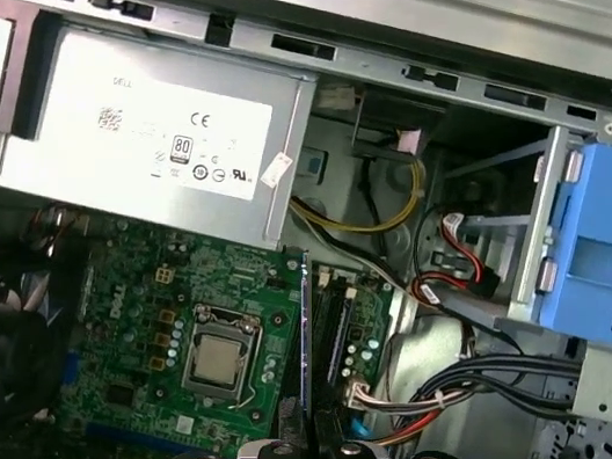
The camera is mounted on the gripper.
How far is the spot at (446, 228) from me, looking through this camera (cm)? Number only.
29.8
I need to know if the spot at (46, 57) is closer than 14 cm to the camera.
Nope
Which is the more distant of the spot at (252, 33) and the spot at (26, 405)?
spot at (26, 405)
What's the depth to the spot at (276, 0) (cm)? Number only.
18.7
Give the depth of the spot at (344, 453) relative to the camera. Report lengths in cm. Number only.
11.3
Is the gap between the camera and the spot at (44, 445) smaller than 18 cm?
Nope
